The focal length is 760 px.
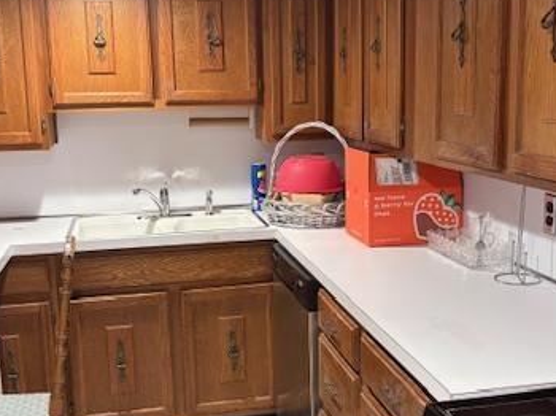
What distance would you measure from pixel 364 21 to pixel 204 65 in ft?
2.41

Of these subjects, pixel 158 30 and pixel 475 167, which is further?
pixel 158 30

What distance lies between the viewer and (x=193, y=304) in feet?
10.0

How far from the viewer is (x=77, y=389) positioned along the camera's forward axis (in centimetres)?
302

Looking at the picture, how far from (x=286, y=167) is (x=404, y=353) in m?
1.61

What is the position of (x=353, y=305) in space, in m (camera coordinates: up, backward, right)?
(-0.27, -2.08, 0.21)

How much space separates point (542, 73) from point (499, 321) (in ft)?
2.01

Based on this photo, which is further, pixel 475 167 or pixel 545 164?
pixel 475 167

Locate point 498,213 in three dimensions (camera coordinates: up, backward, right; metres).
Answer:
(-0.02, -2.54, 0.74)

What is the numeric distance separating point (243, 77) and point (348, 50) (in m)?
0.48

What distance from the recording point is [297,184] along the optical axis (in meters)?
3.16

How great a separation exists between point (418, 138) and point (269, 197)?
102 centimetres

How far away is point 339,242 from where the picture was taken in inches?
110

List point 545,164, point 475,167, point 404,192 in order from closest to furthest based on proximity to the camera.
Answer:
point 545,164, point 475,167, point 404,192

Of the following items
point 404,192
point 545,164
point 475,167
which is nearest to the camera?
point 545,164

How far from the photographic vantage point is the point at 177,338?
3.08m

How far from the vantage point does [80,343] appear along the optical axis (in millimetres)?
2996

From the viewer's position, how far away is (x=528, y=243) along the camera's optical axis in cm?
236

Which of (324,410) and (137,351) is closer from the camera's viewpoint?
(324,410)

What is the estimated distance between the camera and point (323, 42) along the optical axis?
10.8 feet

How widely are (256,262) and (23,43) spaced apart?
1.27 meters

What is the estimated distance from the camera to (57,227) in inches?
126

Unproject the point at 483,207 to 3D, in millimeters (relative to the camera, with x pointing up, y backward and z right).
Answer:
(2, -2643, 716)
